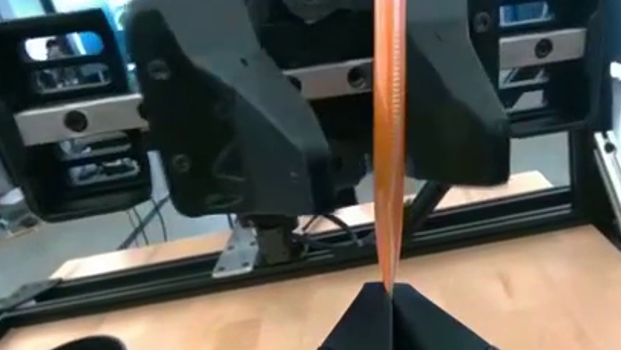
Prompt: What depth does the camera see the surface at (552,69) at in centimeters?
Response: 16.8 centimeters.

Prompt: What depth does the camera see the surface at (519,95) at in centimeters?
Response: 17.7 centimeters.

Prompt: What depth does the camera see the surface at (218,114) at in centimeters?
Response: 13.3 centimeters.

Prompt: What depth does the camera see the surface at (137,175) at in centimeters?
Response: 16.5 centimeters.

